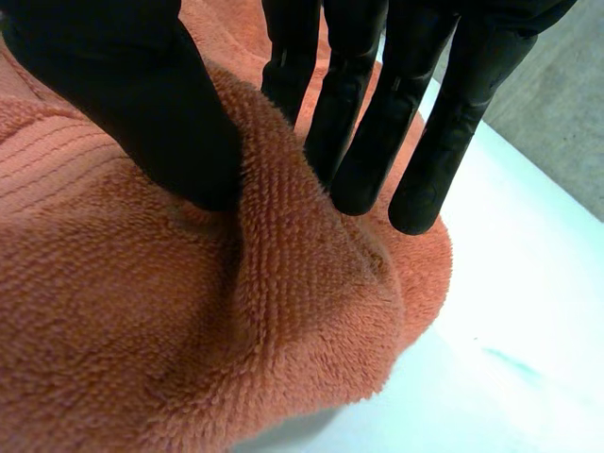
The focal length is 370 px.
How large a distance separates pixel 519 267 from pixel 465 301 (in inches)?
4.13

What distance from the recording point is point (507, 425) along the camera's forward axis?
171 millimetres

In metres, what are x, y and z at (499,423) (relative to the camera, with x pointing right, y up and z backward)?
(0.093, -0.092, -0.170)

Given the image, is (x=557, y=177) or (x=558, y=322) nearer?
(x=558, y=322)

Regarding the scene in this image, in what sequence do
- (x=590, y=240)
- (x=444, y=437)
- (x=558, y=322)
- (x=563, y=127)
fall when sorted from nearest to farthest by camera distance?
1. (x=444, y=437)
2. (x=558, y=322)
3. (x=590, y=240)
4. (x=563, y=127)

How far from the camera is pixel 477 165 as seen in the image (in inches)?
16.89

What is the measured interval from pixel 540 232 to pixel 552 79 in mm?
345

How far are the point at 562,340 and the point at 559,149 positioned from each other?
46.1 centimetres

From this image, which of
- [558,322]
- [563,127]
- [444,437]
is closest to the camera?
[444,437]

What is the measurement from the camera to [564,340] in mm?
251

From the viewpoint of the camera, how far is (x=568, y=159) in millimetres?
584

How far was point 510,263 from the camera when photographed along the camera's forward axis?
293mm

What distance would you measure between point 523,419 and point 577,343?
11.7 cm

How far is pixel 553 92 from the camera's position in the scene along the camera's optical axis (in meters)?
0.582

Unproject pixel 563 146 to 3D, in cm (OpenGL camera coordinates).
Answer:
(42.2, 12.2, -58.5)

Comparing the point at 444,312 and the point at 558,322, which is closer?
the point at 444,312

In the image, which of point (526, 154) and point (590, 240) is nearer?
point (590, 240)

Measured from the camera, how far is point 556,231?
16.14 inches

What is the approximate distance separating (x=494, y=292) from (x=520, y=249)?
0.098 m

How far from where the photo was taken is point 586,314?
0.976ft

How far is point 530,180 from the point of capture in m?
0.518

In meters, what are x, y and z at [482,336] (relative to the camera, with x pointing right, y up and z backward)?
(0.104, -0.064, -0.209)

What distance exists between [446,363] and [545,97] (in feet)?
1.932
